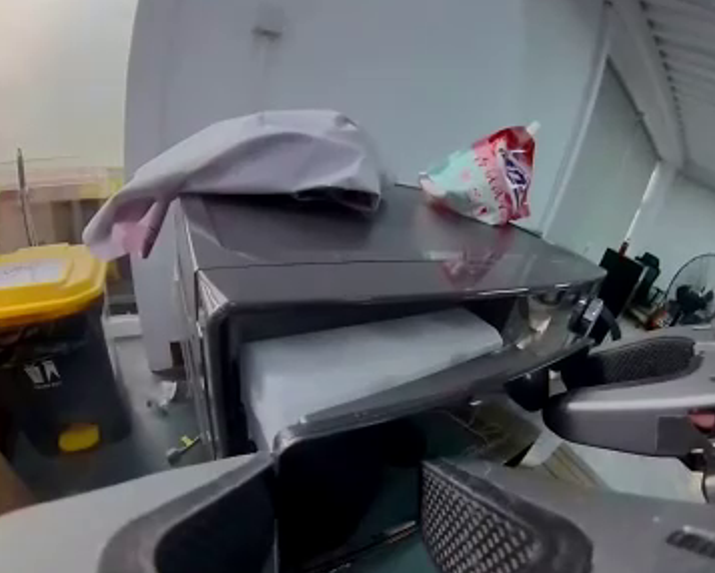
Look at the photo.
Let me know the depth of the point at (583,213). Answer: about 2.517 metres
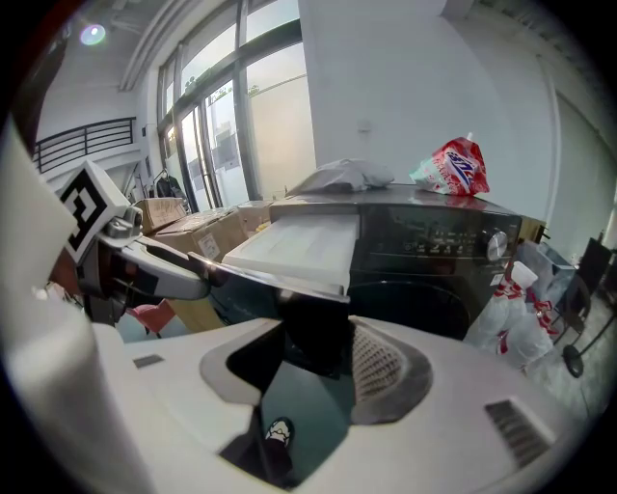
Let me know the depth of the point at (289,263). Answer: about 0.146 metres
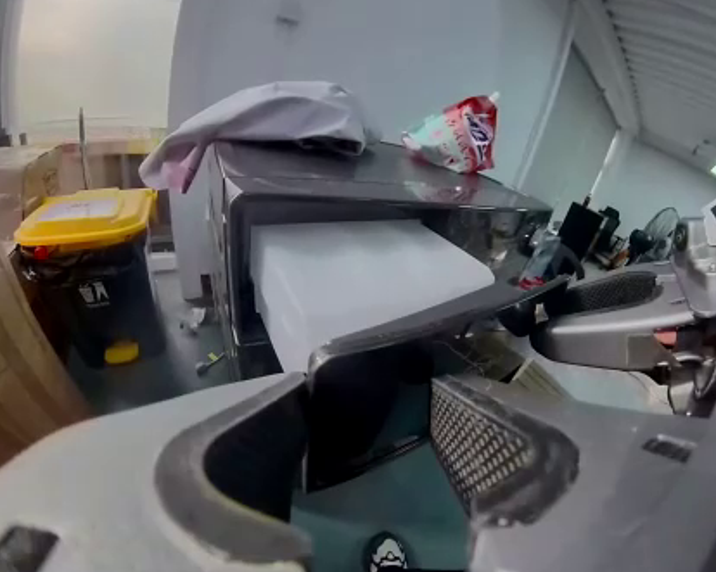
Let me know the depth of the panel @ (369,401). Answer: about 0.111 metres
